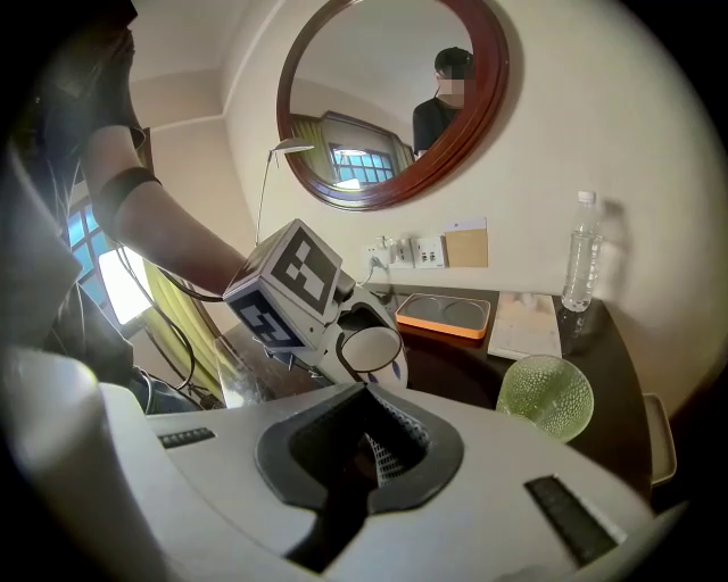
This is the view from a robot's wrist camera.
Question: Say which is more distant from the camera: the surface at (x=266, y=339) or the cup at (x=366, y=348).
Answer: It's the cup at (x=366, y=348).

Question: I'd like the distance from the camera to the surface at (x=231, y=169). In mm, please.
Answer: Its depth is about 911 mm.

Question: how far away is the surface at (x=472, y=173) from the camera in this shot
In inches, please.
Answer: Depth: 11.3 in.

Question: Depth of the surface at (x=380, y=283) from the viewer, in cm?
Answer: It's 61.6 cm away.

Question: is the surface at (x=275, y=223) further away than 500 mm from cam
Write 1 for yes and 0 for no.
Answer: 1

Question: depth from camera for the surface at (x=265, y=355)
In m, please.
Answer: The surface at (x=265, y=355) sits about 0.397 m away.

